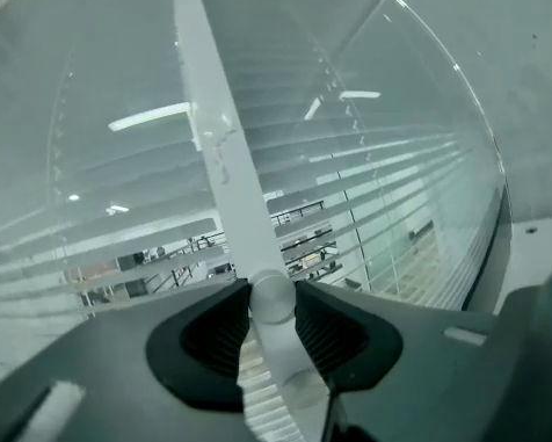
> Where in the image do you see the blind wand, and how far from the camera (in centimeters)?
(275,297), 10 centimeters
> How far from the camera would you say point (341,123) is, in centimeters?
18 centimeters.
